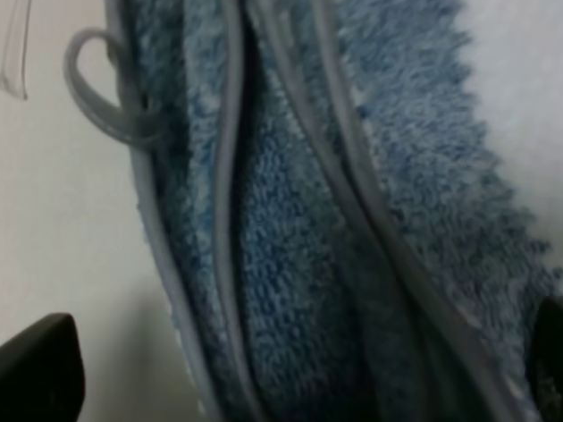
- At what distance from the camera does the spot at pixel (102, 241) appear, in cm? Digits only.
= 17.3
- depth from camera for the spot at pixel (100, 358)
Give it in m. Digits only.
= 0.170
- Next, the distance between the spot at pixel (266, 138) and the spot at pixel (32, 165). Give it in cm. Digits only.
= 8.3
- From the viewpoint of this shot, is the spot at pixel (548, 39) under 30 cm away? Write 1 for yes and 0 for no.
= 1
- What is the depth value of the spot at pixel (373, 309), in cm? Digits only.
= 12.5
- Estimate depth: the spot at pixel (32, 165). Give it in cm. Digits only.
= 16.8
